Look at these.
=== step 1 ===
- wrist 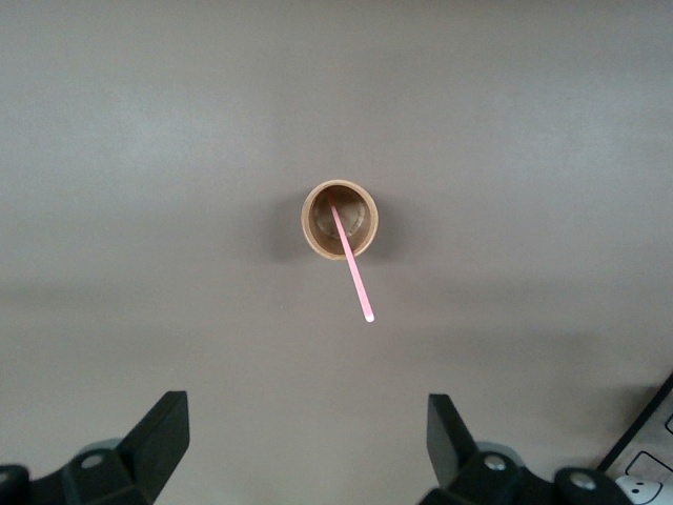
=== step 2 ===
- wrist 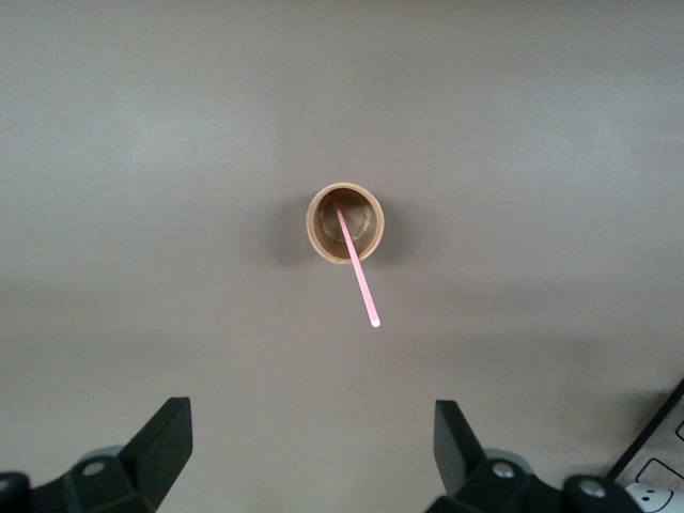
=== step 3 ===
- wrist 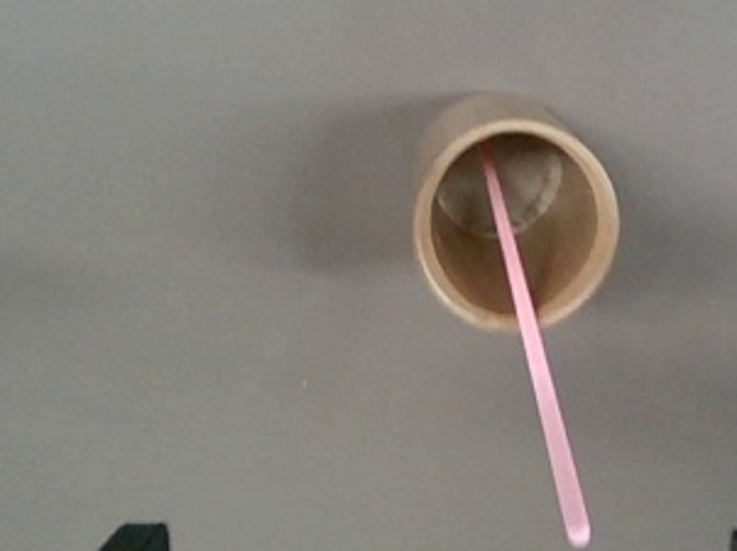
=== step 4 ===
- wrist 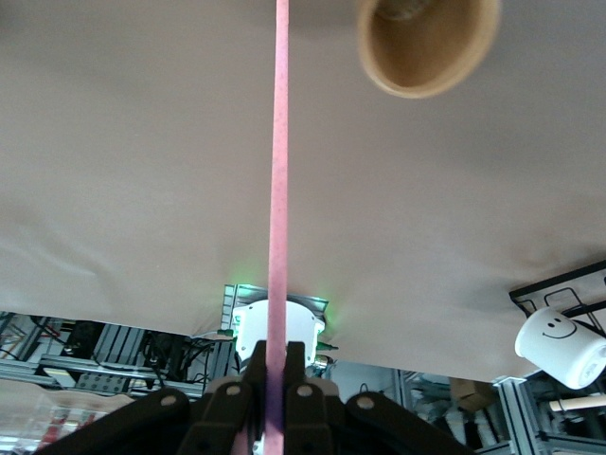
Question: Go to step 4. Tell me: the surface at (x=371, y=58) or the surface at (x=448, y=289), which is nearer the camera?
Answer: surface at (x=371, y=58)

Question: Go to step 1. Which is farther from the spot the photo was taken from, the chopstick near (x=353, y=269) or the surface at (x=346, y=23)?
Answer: surface at (x=346, y=23)

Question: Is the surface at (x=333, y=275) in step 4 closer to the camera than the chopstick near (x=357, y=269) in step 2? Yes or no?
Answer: no

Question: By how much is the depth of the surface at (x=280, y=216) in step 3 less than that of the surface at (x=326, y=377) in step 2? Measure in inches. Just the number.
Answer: 3.4

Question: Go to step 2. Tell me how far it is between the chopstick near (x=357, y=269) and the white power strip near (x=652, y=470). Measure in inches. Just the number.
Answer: 21.6

